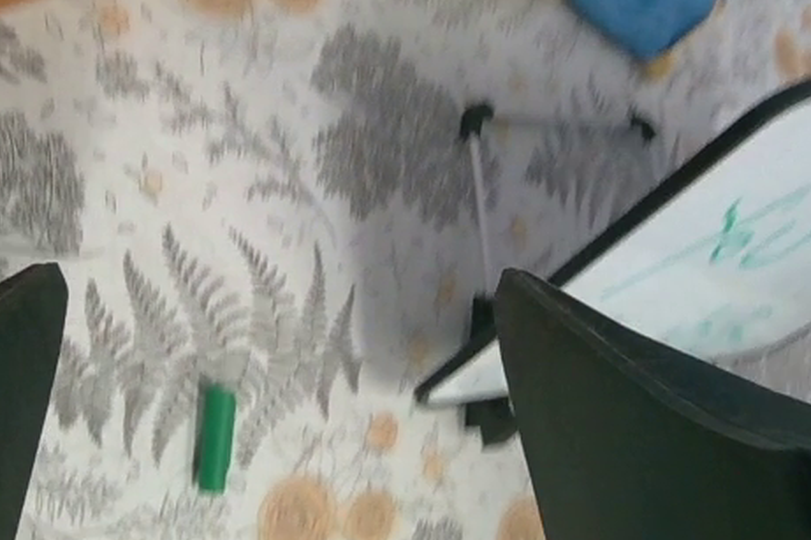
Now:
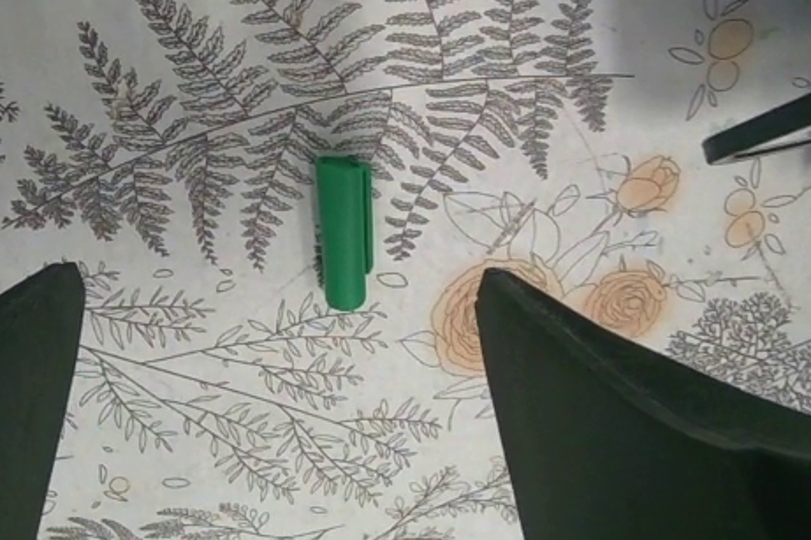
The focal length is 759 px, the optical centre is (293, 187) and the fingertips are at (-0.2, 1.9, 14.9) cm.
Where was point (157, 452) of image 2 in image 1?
out of view
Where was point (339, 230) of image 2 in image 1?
[216, 433]
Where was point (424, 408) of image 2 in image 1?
out of view
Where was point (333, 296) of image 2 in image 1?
[206, 484]
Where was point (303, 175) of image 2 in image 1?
[194, 398]
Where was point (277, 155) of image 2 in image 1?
[181, 383]
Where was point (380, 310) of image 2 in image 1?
[227, 507]
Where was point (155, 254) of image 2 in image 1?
[94, 445]
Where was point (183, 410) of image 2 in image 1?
out of view
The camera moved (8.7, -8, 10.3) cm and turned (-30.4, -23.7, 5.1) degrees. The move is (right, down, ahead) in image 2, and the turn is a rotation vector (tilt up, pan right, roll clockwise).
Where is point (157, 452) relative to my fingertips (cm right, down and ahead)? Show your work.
Same point in image 1: out of view, so can't triangulate
Estimated depth ~ 22.0 cm
Right of the camera = (x - centre x) * depth / focal length = (157 - 293) * 22.0 / 759 = -3.9 cm
Down from the camera = (y - centre y) * depth / focal length = (452 - 187) * 22.0 / 759 = 7.7 cm
Offset = (right, down, depth) - fingertips = (-3.9, 7.7, 22.0) - (-0.2, 1.9, 14.9) = (-3.7, 5.8, 7.1) cm
Between the fingers? no
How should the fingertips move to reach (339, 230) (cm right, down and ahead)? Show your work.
Same point in image 1: (216, 433)
Lens distortion: small
Without the rotation = (216, 433) rotated by (30.4, 23.7, -5.1) degrees = (548, 7)
Disparity in y = 7 - 230 = -223 px
Pixels from centre = 7 - 187 = -180 px
Depth = (focal length * move down - pixels from centre * move ahead) / disparity = (759 * (-8) - (-180) * 10.3) / (-223) = (-6072 - (-1854)) / (-223) = -4218 / (-223) = 18.9 cm
Right of the camera = (x - centre x) * depth / focal length = (339 - 293) * 18.9 / 759 = 1.1 cm
Down from the camera = (y - centre y) * depth / focal length = (230 - 187) * 18.9 / 759 = 1.1 cm
Offset = (right, down, depth) - fingertips = (1.1, 1.1, 18.9) - (-0.2, 1.9, 14.9) = (1.3, -0.8, 4.0) cm
Between the fingers? no
